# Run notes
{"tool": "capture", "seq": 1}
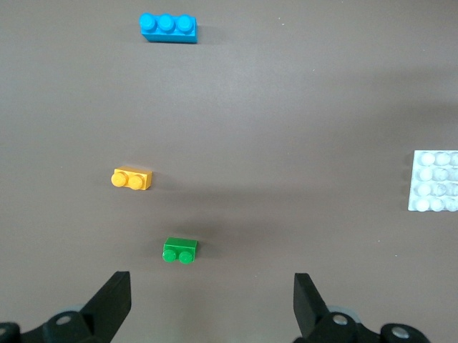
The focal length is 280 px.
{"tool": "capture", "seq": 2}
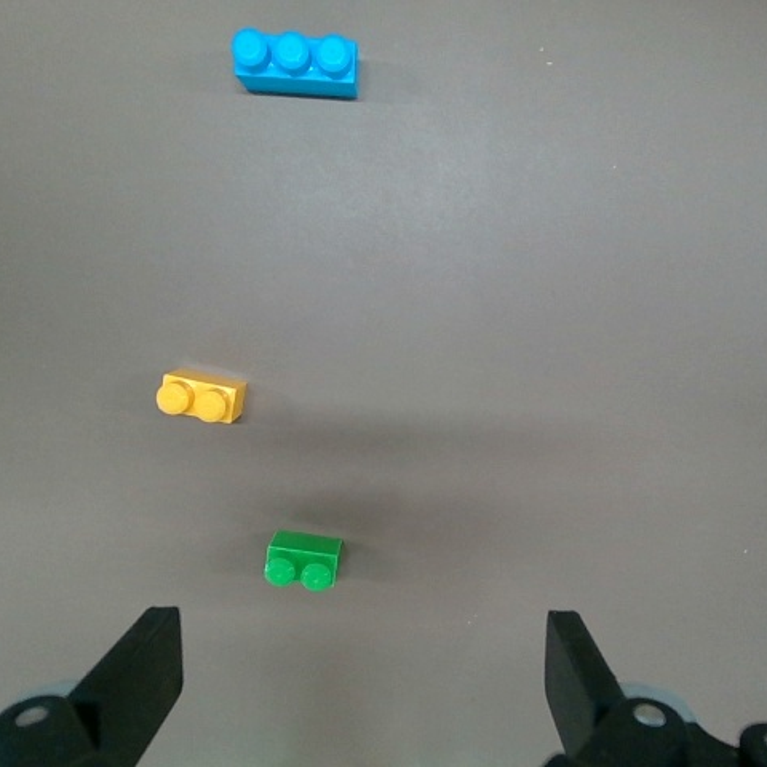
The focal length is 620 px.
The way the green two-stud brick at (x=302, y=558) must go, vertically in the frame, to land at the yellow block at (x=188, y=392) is up.
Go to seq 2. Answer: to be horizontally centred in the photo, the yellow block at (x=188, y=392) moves right.
